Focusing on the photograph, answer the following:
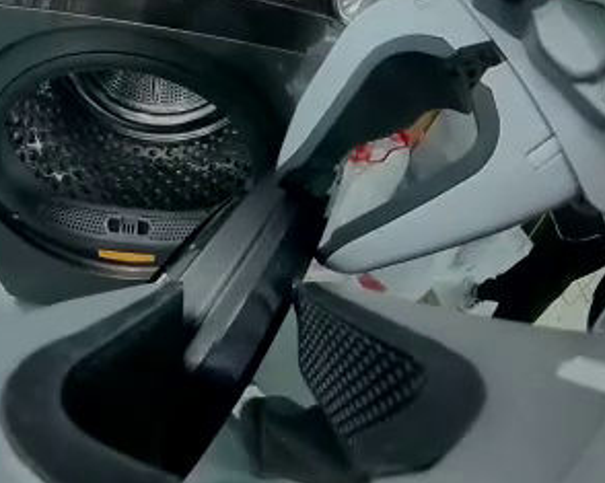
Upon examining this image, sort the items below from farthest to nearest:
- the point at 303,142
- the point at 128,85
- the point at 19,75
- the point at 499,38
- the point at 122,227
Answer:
the point at 122,227 → the point at 128,85 → the point at 19,75 → the point at 303,142 → the point at 499,38

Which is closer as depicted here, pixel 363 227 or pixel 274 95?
pixel 363 227

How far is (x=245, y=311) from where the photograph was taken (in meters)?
0.12

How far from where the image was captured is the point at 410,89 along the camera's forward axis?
0.451ft

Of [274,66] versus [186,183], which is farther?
[186,183]

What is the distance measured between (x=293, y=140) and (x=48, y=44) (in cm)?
25.5

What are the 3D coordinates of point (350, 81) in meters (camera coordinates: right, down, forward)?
(0.022, -0.064, 0.117)

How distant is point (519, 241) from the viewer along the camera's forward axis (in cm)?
161.3

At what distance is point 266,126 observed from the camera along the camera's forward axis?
338 millimetres

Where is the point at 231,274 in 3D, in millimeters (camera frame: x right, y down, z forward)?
(-26, 13, 117)

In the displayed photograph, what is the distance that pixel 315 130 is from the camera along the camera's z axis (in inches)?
5.07

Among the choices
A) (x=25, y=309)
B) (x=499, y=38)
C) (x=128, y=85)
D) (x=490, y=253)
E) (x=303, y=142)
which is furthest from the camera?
(x=490, y=253)

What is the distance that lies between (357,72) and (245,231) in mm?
80

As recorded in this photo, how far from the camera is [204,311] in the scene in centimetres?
11.1

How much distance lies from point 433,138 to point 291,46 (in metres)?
1.40

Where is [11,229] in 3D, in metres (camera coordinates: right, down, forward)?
(-0.464, 0.016, 0.383)

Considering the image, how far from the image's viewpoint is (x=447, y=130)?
1.37 metres

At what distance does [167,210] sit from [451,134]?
1.31 meters

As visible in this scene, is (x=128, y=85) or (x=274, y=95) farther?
(x=128, y=85)

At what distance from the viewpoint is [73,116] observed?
1.272ft

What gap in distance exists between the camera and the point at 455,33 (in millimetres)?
96

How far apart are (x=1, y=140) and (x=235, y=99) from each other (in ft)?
1.06

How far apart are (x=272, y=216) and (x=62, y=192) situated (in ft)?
1.62
